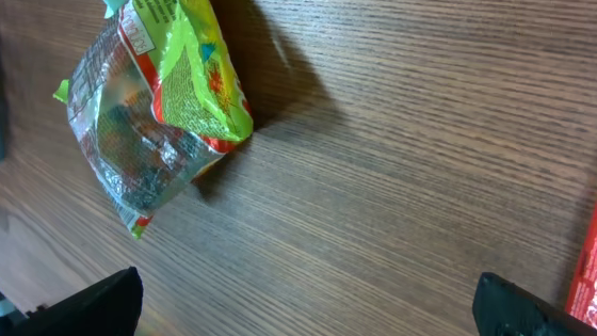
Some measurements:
| point x=432, y=277 distance to camera | 17.5 cm |
| point x=393, y=228 depth from viewpoint | 18.0 cm |
| distant one of point x=311, y=198, point x=561, y=76 | Point x=311, y=198 |
| point x=545, y=169 z-depth | 13.8 cm |
| closest to lens, point x=157, y=192 or point x=83, y=27 | Point x=157, y=192 |
